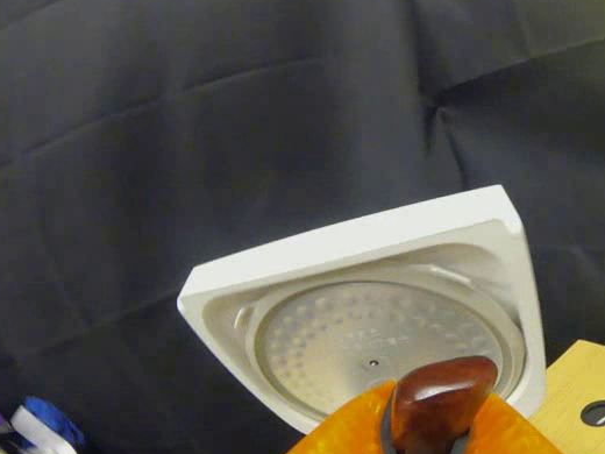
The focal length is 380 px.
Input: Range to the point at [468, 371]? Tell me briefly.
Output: The scene depth at the point at [468, 371] is 8.9cm.
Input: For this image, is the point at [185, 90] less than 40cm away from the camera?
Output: no
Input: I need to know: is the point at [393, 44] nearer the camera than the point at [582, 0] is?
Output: no
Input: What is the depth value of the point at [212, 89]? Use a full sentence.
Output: In camera coordinates, the point at [212, 89] has a depth of 68.0cm.
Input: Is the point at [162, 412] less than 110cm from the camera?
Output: yes
